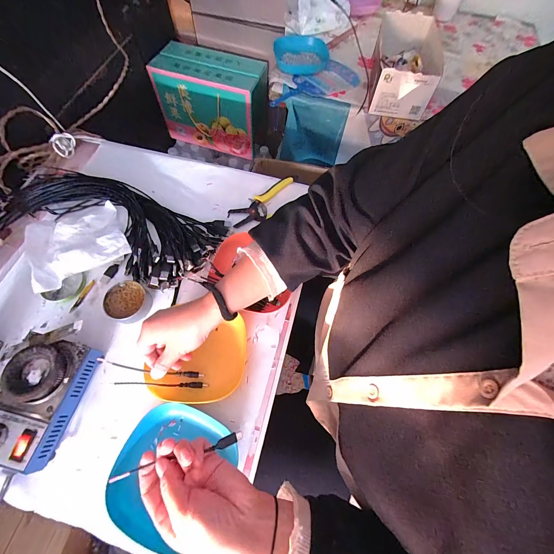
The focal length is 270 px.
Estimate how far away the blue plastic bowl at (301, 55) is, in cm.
69.7
